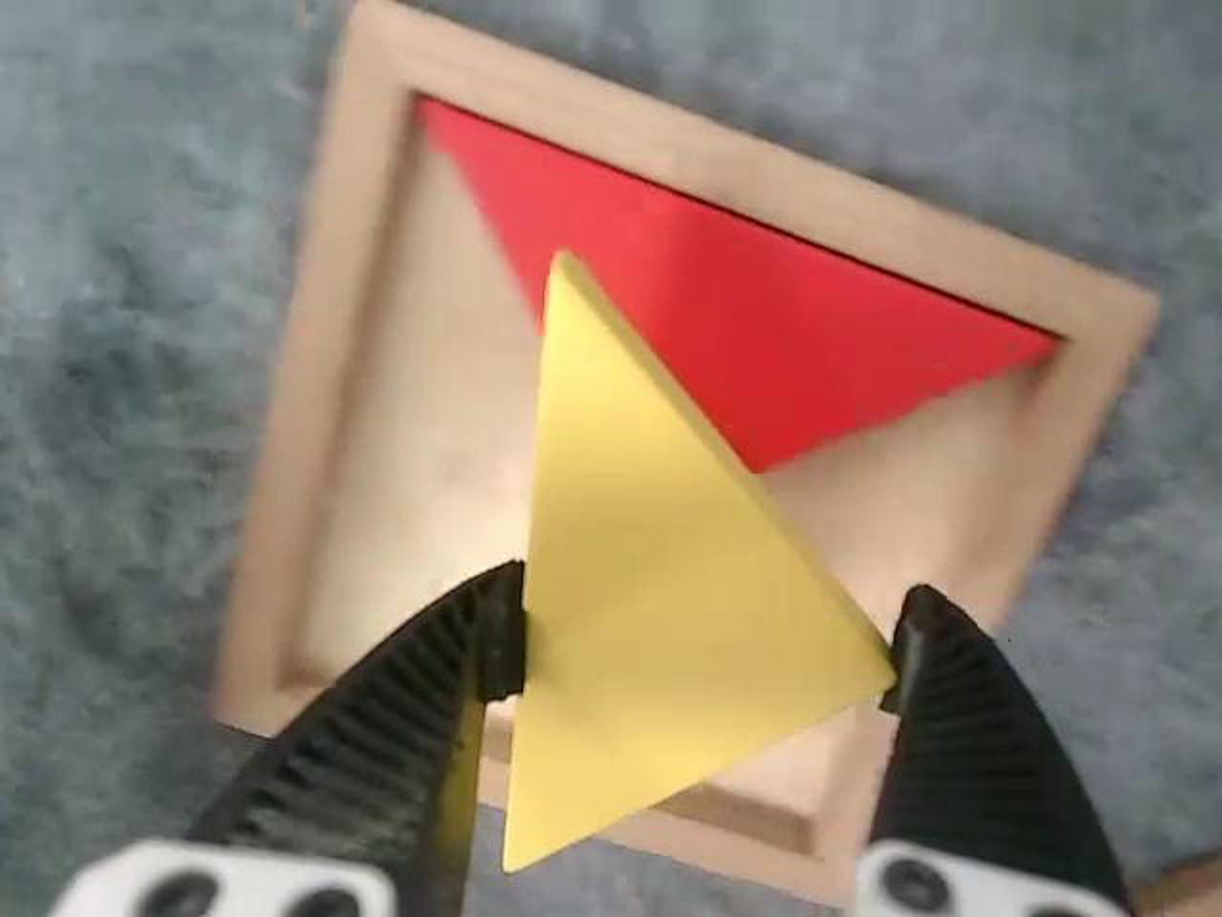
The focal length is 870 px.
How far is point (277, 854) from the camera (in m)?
0.076
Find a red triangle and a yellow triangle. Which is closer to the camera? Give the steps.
Red triangle: pixel (799, 344), depth ≈ 13.2 cm
Yellow triangle: pixel (694, 639), depth ≈ 11.0 cm
Depths: 11.0 < 13.2
Closer: yellow triangle
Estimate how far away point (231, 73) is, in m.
0.134
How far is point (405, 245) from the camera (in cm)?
13.7
